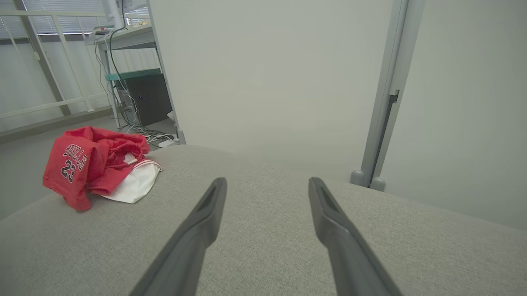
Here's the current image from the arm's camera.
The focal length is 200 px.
The red garment near x=87, y=165 is roughly 14.2cm across.
Relative to the camera, the red garment near x=87, y=165 sits at a depth of 33.5cm.
